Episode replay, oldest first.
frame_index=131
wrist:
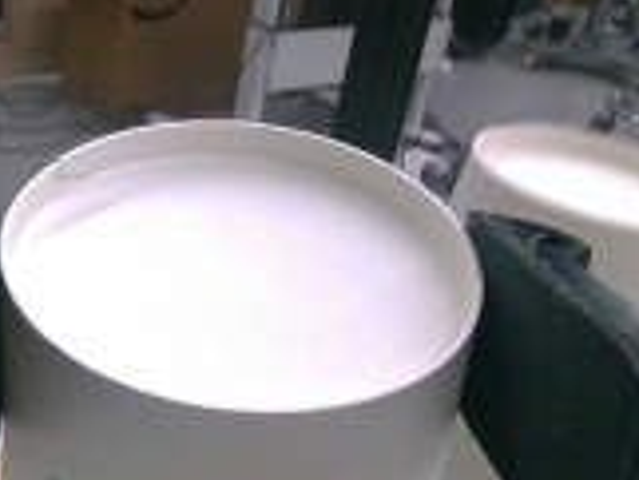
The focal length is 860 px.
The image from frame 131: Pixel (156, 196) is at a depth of 103 millimetres.
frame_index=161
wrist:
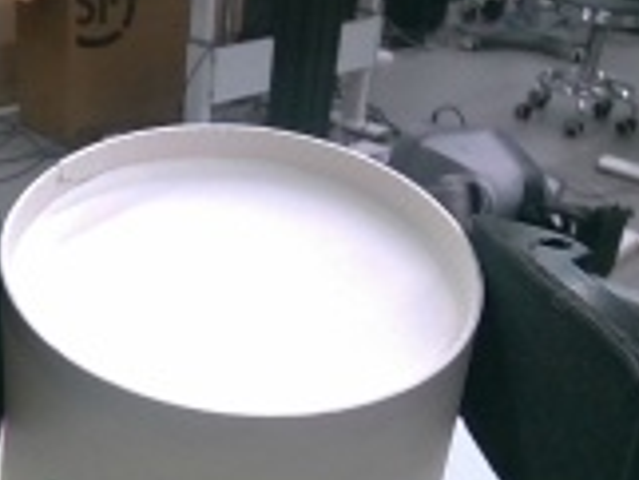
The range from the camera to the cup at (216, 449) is 77 millimetres.
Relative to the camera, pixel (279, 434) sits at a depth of 77 millimetres.
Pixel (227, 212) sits 103 millimetres from the camera.
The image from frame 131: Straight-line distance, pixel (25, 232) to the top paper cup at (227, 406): 35 millimetres.
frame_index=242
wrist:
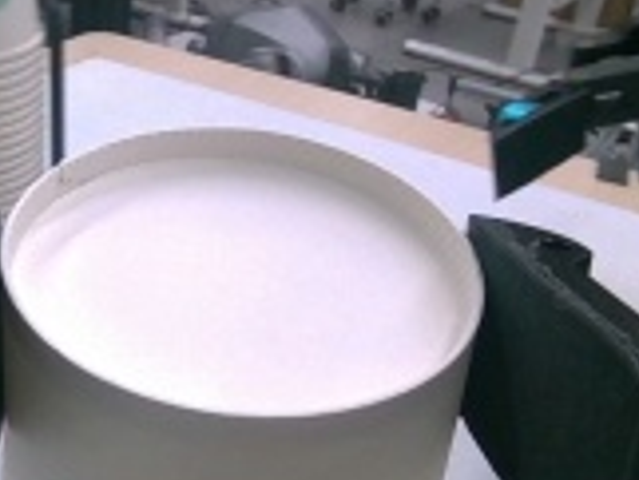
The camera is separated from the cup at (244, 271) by 94 millimetres.
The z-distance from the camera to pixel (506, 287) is 99 millimetres.
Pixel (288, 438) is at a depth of 77 millimetres.
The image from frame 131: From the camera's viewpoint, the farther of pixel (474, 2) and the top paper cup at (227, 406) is pixel (474, 2).
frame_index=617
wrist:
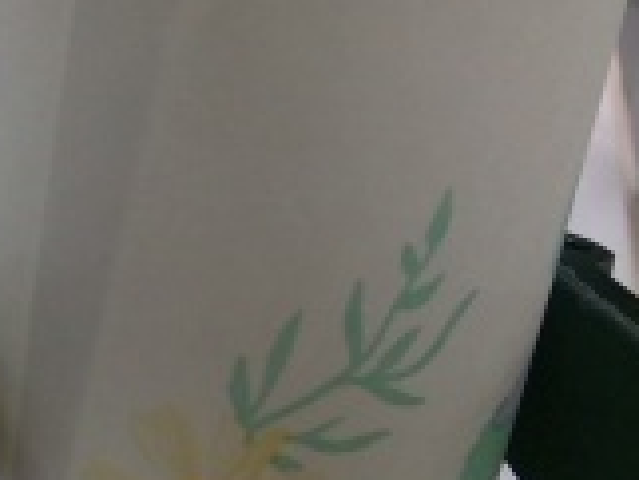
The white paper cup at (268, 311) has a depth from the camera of 60 millimetres.
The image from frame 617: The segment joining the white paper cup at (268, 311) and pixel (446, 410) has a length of 18 millimetres.
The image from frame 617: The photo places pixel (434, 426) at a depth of 69 millimetres.
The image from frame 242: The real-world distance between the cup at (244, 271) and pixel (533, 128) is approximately 225 millimetres.
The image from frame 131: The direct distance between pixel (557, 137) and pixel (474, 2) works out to 3729 millimetres.
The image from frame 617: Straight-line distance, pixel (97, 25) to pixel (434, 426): 39 millimetres.
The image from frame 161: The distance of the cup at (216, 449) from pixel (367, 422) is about 14 millimetres.
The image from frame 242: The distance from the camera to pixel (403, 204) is 106 millimetres.
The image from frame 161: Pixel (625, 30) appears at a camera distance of 4554 millimetres.
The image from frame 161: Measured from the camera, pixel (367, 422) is 81 millimetres away.
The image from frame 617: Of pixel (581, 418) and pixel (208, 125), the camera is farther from pixel (581, 418).
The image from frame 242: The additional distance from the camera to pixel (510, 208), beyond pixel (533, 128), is 245 millimetres.
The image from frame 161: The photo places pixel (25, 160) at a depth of 2452 millimetres.
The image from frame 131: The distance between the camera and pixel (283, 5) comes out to 2143 millimetres.
